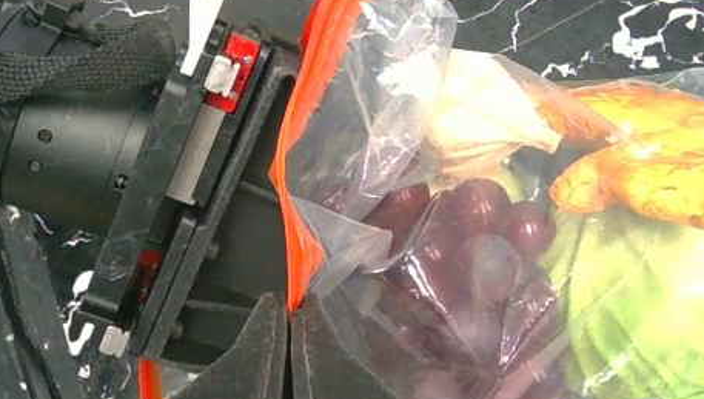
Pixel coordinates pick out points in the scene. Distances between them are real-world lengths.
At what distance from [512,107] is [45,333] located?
266 millimetres

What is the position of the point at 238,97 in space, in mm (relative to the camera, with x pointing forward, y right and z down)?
(176, -30, -27)

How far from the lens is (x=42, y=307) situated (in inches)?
13.66

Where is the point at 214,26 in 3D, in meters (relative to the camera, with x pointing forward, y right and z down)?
(0.170, -0.035, -0.044)

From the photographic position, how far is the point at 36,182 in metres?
0.18

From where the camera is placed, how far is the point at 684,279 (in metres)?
0.21

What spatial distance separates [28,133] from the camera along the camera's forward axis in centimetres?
17.2

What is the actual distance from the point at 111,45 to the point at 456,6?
0.21 meters

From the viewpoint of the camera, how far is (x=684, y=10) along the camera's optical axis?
0.33 meters

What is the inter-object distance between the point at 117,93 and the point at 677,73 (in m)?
0.26

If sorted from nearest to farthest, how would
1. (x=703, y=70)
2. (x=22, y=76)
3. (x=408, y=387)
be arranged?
(x=22, y=76) → (x=408, y=387) → (x=703, y=70)

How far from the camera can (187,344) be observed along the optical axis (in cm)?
20.5

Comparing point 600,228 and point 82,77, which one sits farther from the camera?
point 600,228

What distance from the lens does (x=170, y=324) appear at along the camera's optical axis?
19.2cm

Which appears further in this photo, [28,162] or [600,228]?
[600,228]

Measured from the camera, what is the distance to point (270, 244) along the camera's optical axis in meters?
0.20

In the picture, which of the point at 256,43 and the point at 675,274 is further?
the point at 675,274

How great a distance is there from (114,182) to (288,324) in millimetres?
83

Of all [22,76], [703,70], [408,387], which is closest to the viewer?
[22,76]

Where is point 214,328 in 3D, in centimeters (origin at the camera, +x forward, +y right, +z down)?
(20.8, -4.4, 4.1)

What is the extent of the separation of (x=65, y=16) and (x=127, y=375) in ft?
0.68

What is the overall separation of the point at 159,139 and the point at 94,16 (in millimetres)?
241

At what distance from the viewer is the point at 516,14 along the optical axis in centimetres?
33.9
